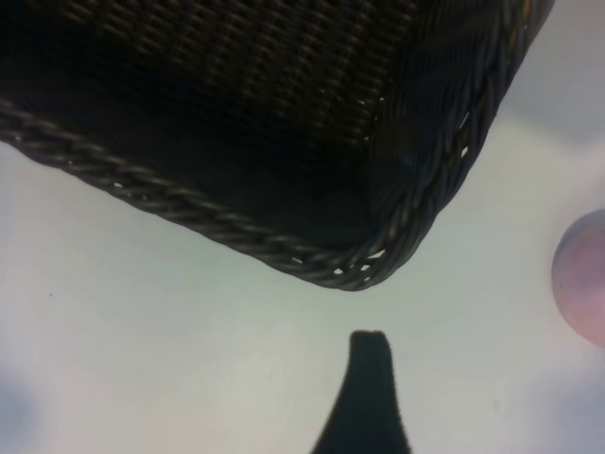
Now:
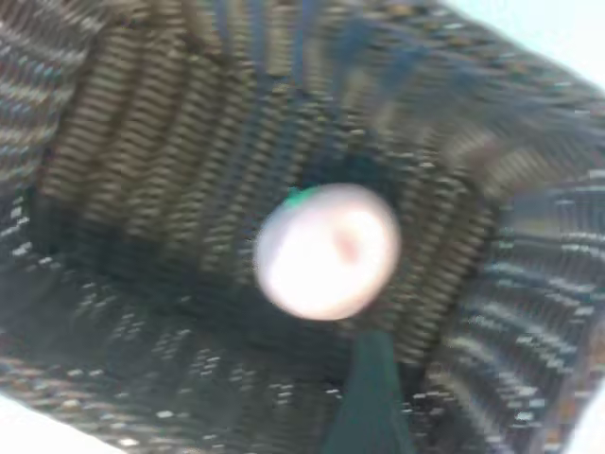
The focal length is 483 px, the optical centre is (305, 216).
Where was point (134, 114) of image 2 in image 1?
out of view
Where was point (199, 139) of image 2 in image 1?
out of view
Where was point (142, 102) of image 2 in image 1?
out of view
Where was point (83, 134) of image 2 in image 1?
out of view
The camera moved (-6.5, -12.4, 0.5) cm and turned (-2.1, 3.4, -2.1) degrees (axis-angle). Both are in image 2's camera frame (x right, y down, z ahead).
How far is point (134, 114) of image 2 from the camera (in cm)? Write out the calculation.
Same point in image 1: out of view, so can't triangulate
Estimated depth: about 22.7 cm
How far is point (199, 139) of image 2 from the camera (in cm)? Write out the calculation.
Same point in image 1: out of view, so can't triangulate
Estimated depth: about 22.7 cm
